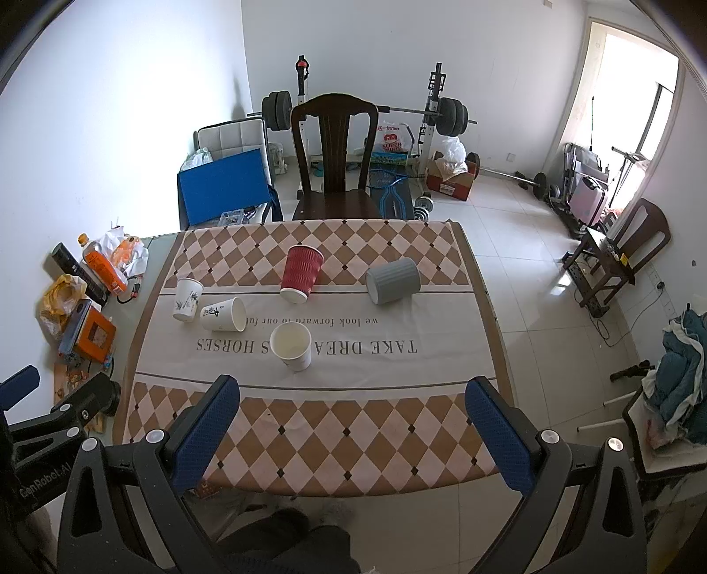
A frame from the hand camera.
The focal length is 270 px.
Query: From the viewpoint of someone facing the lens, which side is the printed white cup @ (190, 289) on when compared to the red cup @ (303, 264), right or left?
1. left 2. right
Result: 2
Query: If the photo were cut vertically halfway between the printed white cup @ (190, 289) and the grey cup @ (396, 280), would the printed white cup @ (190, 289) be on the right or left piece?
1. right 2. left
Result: 2
